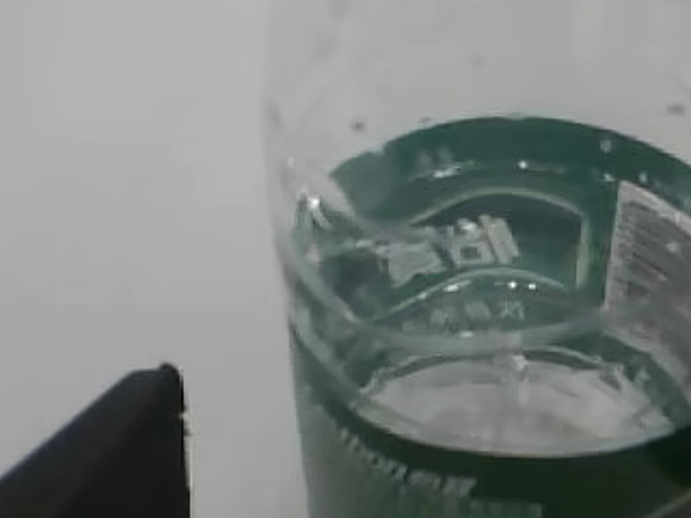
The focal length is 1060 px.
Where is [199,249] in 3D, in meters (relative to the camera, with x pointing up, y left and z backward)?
(0.002, 0.033, -0.252)

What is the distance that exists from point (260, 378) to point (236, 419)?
11 mm

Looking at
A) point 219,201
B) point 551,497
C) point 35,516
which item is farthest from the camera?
point 219,201

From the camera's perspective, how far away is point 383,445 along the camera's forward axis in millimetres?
117

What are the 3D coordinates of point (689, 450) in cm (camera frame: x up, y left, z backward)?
(-2.1, -3.7, -11.3)

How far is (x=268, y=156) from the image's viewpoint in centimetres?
27.4

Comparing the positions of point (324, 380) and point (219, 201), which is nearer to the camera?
point (324, 380)

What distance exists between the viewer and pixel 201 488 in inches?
8.07

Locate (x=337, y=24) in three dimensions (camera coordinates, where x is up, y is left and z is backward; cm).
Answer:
(7.1, 0.2, -31.8)

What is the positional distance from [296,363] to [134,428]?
0.03 metres

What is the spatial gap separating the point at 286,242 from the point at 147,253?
3.2 centimetres

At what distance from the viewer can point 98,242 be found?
10.03 inches

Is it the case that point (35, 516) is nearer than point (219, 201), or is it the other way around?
point (35, 516)

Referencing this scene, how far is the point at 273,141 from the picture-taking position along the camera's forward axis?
0.916 feet

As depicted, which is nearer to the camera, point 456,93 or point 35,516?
point 35,516

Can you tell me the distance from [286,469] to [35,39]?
173mm

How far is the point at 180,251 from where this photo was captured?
25.1 cm

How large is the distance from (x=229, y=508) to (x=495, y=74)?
15.0cm

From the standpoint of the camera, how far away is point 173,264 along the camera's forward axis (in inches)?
9.79

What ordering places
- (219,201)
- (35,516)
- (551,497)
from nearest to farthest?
(35,516) → (551,497) → (219,201)

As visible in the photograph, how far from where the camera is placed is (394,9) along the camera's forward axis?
0.32 meters

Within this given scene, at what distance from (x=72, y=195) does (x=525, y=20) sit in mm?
142

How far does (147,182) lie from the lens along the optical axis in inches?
10.63
